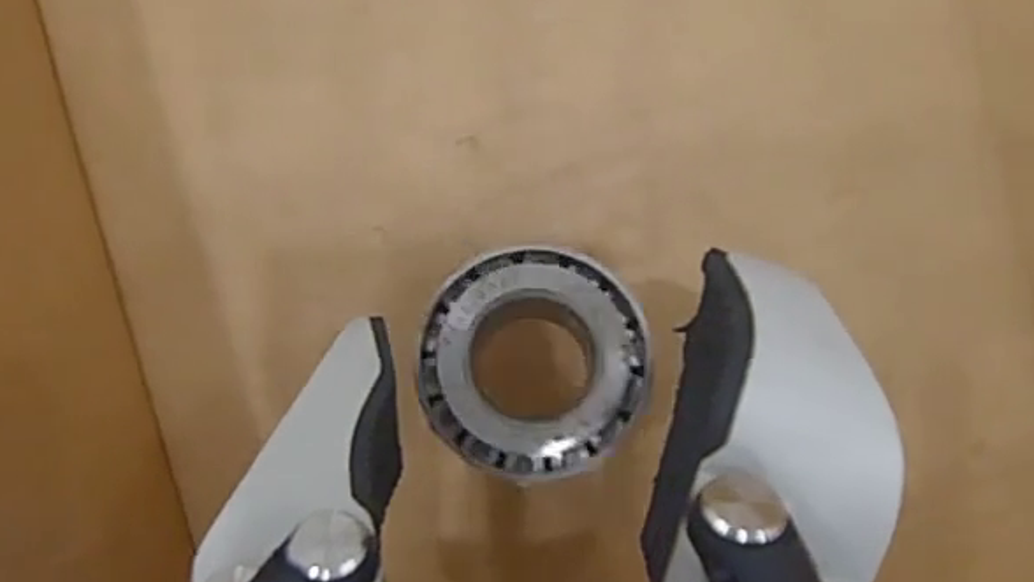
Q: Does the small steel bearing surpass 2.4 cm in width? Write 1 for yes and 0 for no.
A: 1
